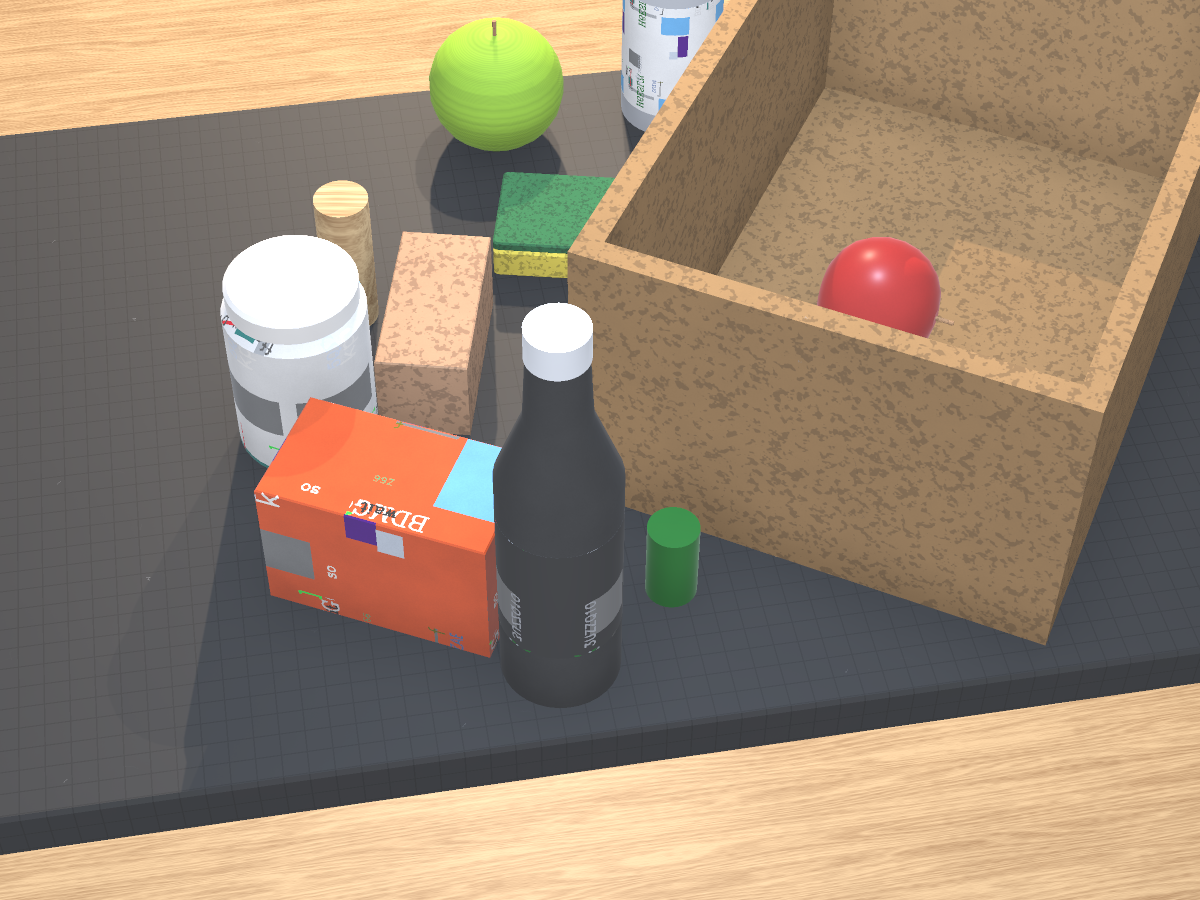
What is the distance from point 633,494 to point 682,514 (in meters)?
0.061

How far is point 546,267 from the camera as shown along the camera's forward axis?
1.299 m

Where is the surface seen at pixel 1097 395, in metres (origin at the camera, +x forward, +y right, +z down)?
(1.012, 0.222, -0.024)

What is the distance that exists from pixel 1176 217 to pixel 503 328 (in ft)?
1.258

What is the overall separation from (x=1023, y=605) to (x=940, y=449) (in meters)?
0.105

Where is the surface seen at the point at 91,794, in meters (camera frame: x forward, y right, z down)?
(1.069, -0.240, 0.162)

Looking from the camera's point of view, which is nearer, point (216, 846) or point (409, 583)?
point (409, 583)

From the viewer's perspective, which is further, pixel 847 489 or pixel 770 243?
pixel 770 243

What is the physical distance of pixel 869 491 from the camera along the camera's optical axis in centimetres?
110.5

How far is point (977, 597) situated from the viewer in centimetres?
112.7

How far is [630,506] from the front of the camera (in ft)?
3.901

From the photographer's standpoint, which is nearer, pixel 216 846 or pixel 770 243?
pixel 770 243

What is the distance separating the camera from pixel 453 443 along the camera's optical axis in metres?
1.110

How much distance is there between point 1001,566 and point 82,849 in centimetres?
100.2

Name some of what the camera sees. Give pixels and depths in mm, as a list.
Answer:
- bottle (559, 523): 1001 mm

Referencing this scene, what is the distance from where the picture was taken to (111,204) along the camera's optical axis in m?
1.347

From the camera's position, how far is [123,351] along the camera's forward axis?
126.5 centimetres

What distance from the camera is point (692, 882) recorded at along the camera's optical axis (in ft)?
6.000
